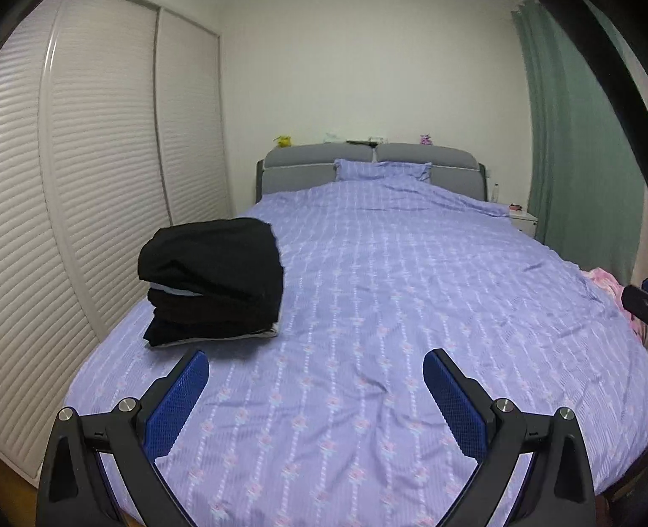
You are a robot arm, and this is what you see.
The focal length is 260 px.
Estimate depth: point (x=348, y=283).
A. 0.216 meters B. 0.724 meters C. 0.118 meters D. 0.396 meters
B
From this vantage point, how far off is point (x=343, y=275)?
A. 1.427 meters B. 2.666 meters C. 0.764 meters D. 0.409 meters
C
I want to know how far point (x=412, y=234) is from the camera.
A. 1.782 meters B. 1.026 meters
B
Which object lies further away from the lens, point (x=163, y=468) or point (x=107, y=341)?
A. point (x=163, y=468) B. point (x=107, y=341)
B
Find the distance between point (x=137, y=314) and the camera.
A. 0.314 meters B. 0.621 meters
B
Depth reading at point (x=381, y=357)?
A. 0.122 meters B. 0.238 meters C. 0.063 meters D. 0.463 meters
D
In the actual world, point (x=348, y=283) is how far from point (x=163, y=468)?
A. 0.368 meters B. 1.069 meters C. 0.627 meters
C
